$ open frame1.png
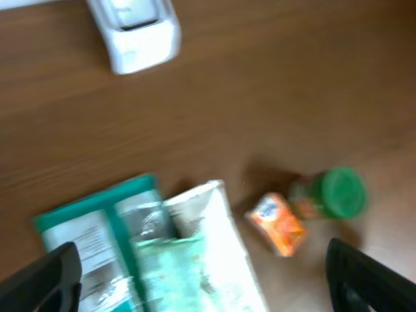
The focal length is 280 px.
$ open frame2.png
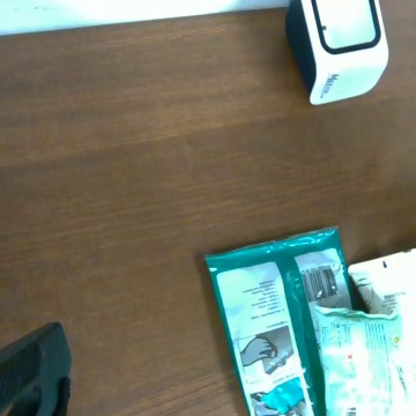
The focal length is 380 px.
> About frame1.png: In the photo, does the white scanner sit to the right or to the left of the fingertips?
left
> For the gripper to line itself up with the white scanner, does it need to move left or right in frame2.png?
right
